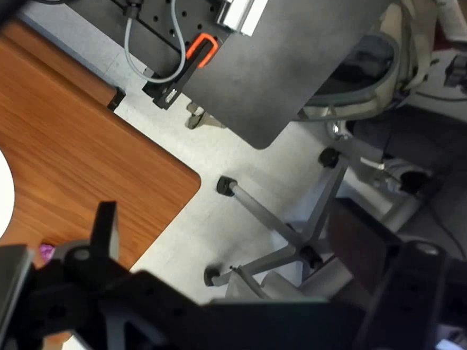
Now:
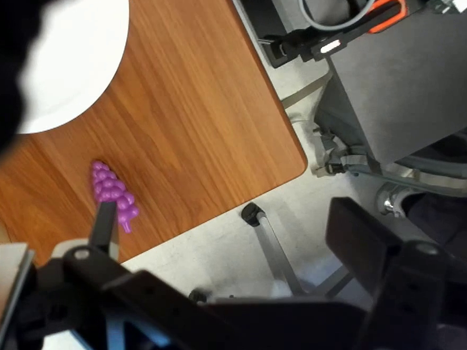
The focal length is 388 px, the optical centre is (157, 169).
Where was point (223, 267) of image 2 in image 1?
[223, 239]
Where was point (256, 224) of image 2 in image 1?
[232, 194]
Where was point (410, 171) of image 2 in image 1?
[327, 109]
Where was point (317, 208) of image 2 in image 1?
[280, 156]
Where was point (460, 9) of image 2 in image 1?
[249, 32]
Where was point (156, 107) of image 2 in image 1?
[65, 189]
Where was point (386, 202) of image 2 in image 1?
[334, 128]
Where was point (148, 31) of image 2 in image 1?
[31, 141]
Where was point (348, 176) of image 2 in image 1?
[294, 122]
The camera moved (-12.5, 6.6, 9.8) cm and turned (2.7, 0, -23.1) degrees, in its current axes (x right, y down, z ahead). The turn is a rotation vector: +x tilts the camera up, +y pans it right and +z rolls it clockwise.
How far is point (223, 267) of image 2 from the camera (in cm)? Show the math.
Match in image 1: (223, 239)
Lens distortion: small
With the camera's turn undone = (223, 239) rotated by (-2.7, 0, 23.1) degrees = (187, 278)
Disparity in x = 187 − 223 = -36 px
Pixels from centre = 187 − 157 = 30 px
Depth = (focal length × move right − pixels from centre × move ahead) / disparity = (388 × (-12.5) − 30 × 9.8) / (-36) = (-4850 − 294) / (-36) = -5144 / (-36) = 142.9 cm
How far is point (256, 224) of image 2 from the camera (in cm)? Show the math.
Match in image 1: (232, 194)
Lens distortion: small
With the camera's turn undone = (232, 194) rotated by (-2.7, 0, 23.1) degrees = (213, 240)
Disparity in x = 213 − 256 = -43 px
Pixels from centre = 213 − 157 = 56 px
Depth = (focal length × move right − pixels from centre × move ahead) / disparity = (388 × (-12.5) − 56 × 9.8) / (-43) = (-4850 − 548.8) / (-43) = -5398.8 / (-43) = 125.6 cm
